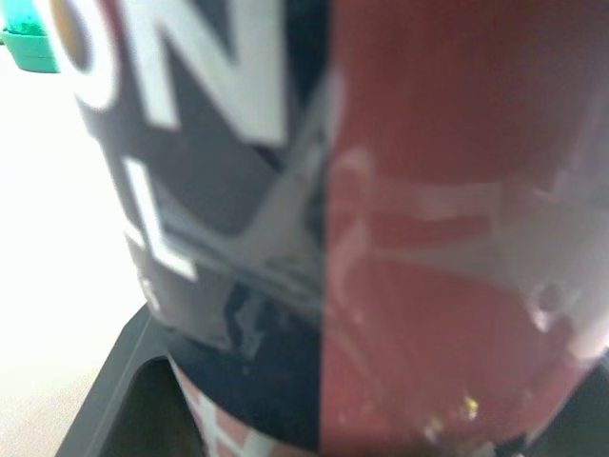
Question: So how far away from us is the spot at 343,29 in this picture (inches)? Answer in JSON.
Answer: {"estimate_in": 1.4}

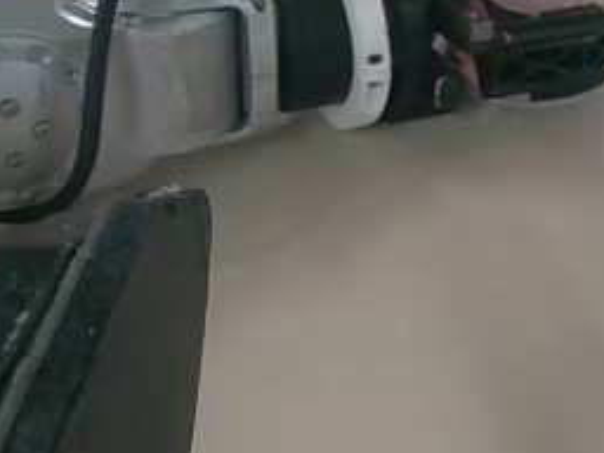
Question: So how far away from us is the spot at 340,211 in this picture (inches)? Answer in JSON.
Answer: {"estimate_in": 11.9}

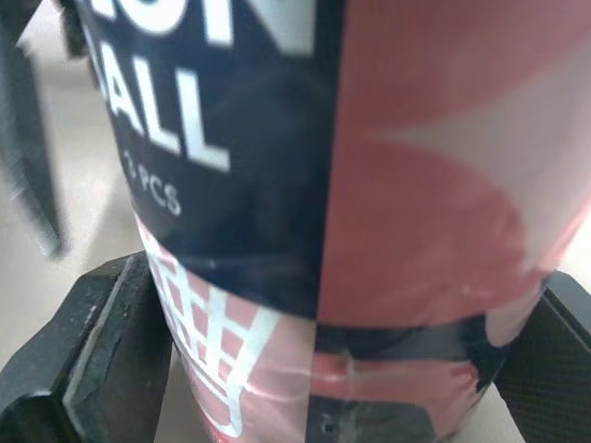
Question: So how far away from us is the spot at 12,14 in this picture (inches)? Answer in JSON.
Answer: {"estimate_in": 4.4}

